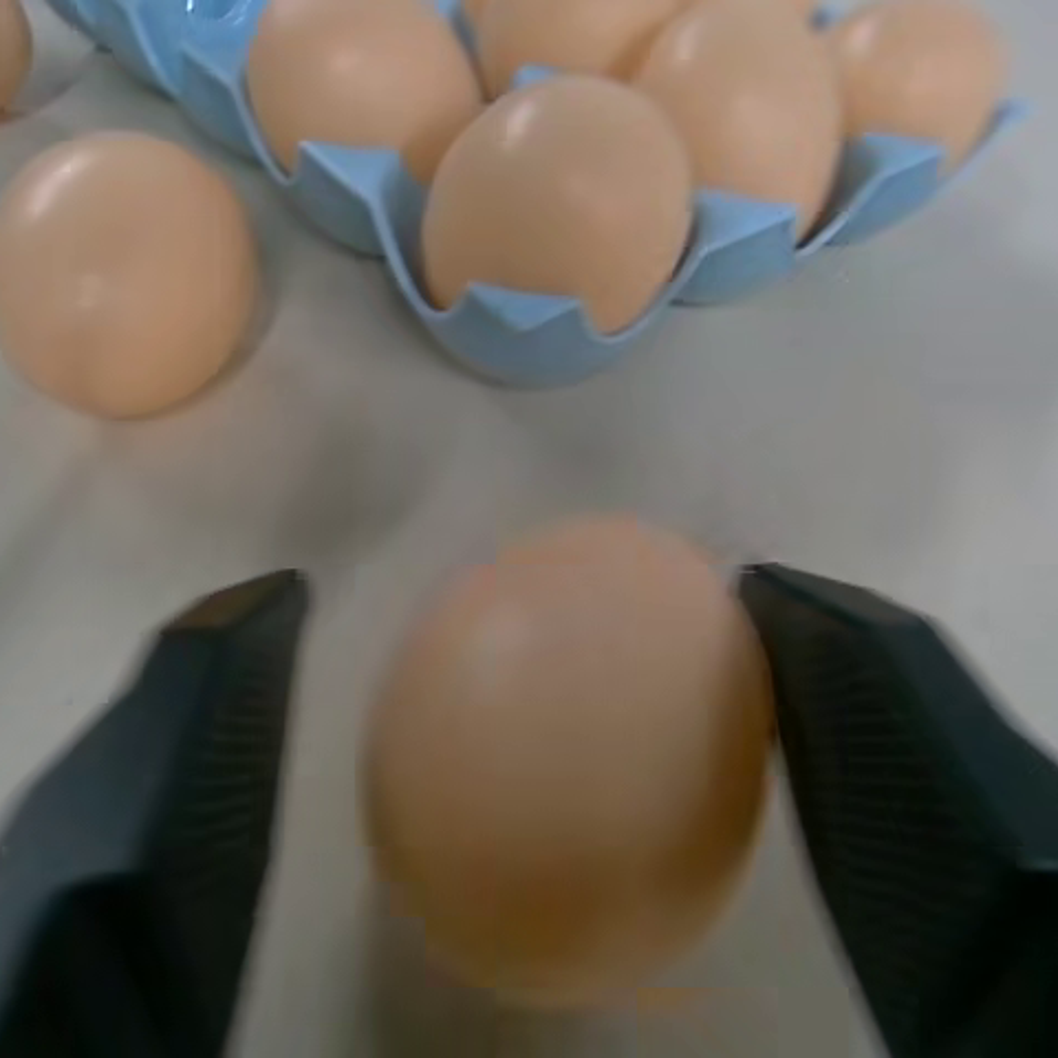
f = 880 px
- required jaw opening for the egg at 571,726: 39 mm.
